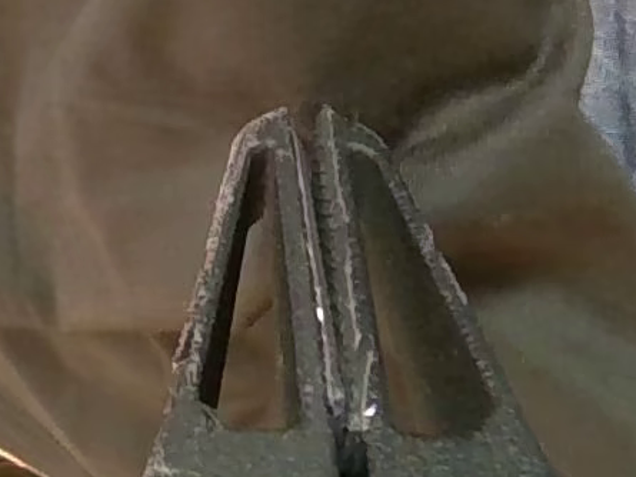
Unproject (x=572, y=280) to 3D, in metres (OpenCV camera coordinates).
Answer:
(0.037, 0.006, 0.139)

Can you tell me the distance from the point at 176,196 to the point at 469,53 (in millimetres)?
56

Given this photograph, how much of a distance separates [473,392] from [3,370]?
6.80 inches

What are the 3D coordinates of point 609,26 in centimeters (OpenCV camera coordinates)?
(4.8, -3.6, 15.5)

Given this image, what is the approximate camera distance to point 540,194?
0.130 meters

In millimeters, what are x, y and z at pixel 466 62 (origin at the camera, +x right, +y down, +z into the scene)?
(21, -25, 129)

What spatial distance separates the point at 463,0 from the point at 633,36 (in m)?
0.043

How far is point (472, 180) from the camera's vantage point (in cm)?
13.0

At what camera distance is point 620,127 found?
0.524ft

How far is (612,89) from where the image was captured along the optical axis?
15.9 centimetres

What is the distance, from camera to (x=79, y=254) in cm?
17.8

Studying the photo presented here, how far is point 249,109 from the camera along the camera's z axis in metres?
0.140

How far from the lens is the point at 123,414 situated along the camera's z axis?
0.214m

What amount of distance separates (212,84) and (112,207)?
3.7cm

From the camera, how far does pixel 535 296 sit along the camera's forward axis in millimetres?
140

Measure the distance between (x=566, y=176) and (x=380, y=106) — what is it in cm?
2.7

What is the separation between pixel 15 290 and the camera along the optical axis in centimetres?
21.1
